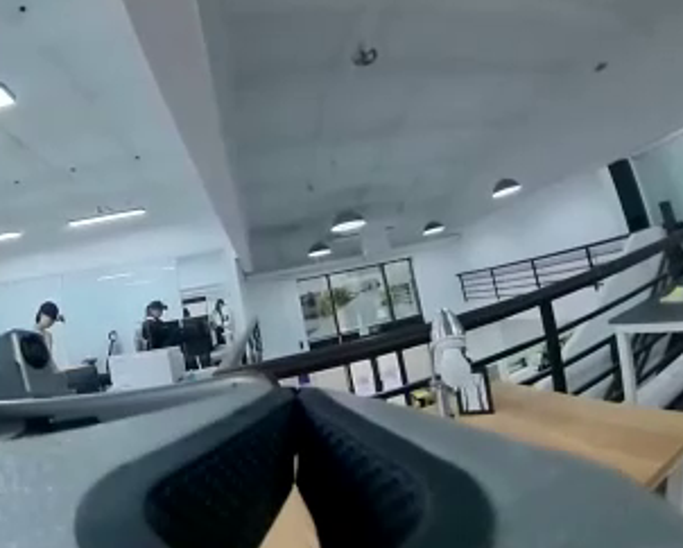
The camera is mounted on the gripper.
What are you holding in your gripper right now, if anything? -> I'm not holding anything that I can see; the dark pads of my gripper look empty.
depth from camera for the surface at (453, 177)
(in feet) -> 23.3 ft
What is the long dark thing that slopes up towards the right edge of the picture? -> It is a black railing with horizontal bars.
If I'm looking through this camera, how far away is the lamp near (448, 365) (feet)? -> 1.8 ft
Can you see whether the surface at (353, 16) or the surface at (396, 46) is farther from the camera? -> the surface at (396, 46)
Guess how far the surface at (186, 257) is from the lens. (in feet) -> 17.4 ft
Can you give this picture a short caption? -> Tilted wrist-camera view of a bright, white-walled workspace
